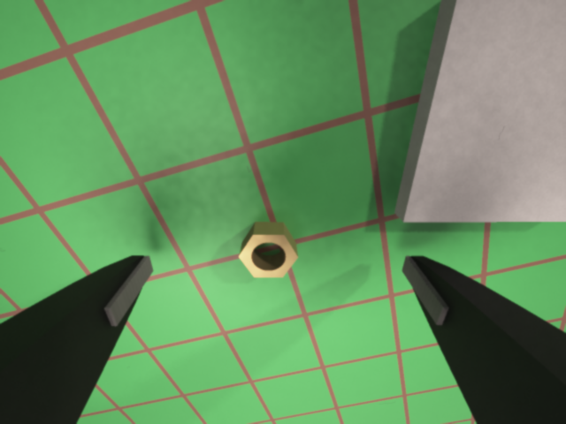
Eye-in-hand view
[request] Is the camera more than 40 mm away from the nut seen at (268, 261)? Write 1 for yes and 0 for no.
[reply] 1
[request] Could you estimate how far the tile seen at (490, 117) is from the camera, in millimetres? Just the number.
[reply] 79
[request] How far into the scene is point (257, 41), counting from the camera, in millimetres? Just the number.
[reply] 76
[request] From the camera's point of view, which is nearer: point (337, 281) or point (220, 63)?
[reply] point (220, 63)
[request] Is point (195, 149) at less than 62 mm from the camera? Write 1 for yes and 0 for no.
[reply] 0
